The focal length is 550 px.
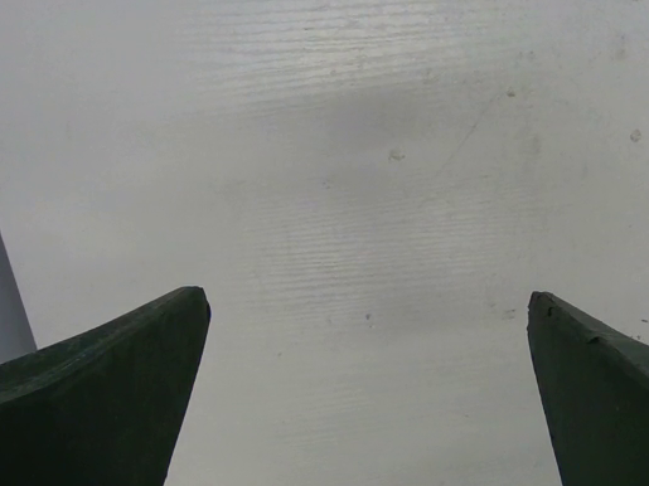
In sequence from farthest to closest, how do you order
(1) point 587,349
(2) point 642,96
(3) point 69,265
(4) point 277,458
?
(4) point 277,458, (3) point 69,265, (2) point 642,96, (1) point 587,349

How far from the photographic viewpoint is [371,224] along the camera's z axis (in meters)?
0.32

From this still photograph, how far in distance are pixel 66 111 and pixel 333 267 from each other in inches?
6.65

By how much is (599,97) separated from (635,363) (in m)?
0.25

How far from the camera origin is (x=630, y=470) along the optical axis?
82 mm

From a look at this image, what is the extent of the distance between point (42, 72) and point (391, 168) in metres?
0.19

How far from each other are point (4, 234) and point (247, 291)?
0.14m

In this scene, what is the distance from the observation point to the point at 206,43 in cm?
29.4

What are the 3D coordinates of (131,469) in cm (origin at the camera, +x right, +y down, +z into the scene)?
(-3.7, 4.4, 11.1)

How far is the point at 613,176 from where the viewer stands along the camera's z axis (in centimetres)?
29.9

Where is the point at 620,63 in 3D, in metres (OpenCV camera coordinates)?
(0.163, -0.099, 0.281)

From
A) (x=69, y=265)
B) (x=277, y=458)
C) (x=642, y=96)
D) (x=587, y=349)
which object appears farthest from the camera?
(x=277, y=458)

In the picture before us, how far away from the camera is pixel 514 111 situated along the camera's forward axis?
0.959 ft

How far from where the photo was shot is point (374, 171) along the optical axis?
1.008 ft

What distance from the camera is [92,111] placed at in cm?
30.9

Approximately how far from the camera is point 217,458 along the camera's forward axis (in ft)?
1.21

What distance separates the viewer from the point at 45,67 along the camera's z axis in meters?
0.30

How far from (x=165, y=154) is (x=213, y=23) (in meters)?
0.07

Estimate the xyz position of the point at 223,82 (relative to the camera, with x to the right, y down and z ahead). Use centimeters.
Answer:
(-5.3, -8.6, 29.9)

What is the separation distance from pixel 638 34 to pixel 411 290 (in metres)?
0.19

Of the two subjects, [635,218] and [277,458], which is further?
[277,458]

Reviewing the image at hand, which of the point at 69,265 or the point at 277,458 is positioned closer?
the point at 69,265

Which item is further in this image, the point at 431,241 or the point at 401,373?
the point at 401,373
